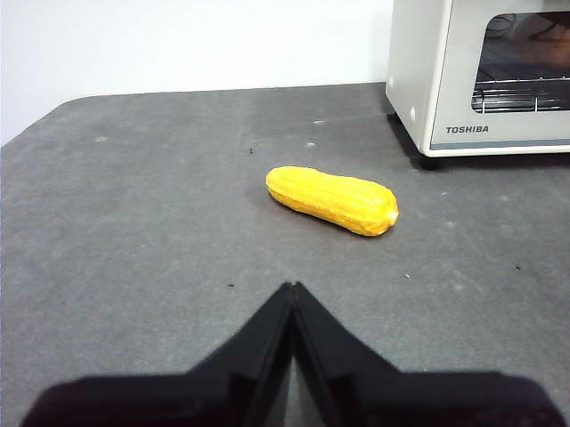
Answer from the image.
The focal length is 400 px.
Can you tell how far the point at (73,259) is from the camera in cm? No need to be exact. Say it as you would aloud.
Thirty-four centimetres
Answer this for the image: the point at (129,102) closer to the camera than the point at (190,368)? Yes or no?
No
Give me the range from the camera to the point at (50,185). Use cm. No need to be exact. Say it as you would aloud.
Forty-six centimetres
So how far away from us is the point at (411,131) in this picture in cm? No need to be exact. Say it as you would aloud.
Forty-five centimetres
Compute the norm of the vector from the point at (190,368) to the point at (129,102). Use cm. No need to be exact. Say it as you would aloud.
Fifty-eight centimetres
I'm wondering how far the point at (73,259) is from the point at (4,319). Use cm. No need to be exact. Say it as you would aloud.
Seven centimetres
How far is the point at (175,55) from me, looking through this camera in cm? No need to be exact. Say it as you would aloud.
Seventy-one centimetres
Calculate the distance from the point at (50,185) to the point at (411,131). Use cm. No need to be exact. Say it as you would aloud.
Forty-one centimetres
